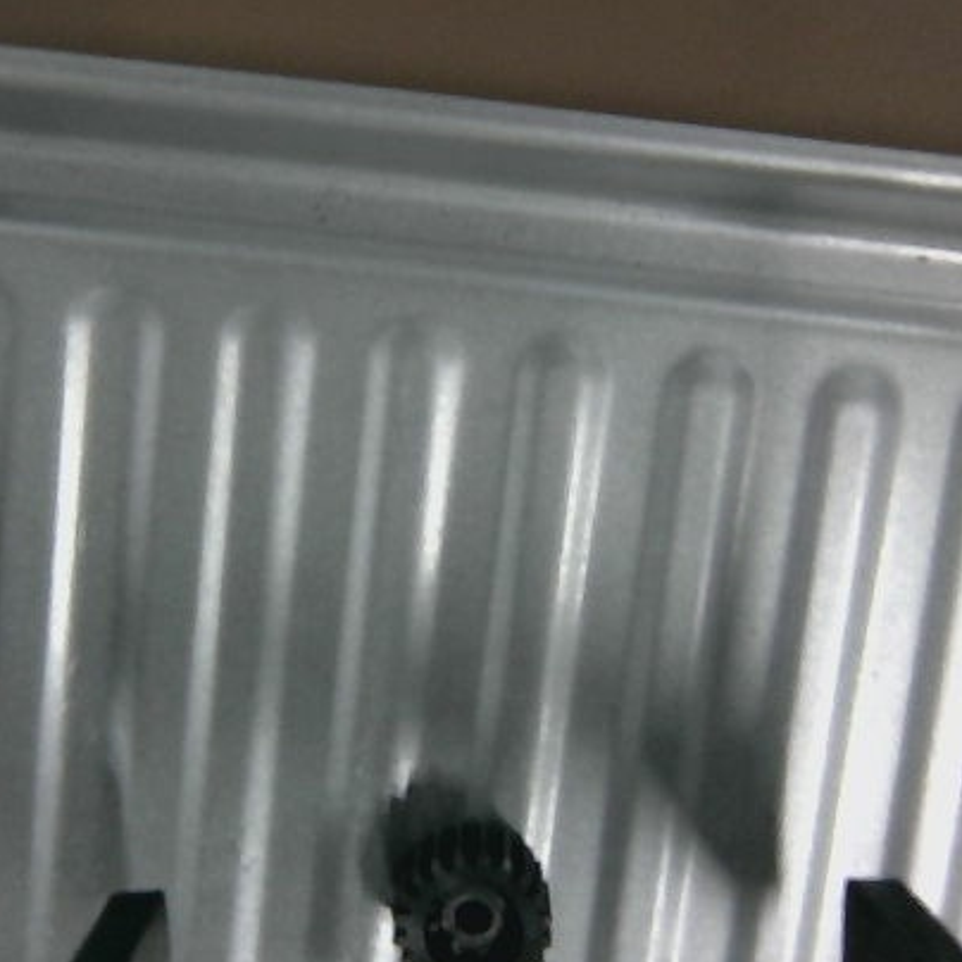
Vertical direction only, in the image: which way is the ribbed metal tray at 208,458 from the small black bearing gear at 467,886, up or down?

Up.

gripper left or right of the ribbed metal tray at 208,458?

Right.

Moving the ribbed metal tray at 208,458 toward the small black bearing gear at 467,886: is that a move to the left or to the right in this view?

Right.

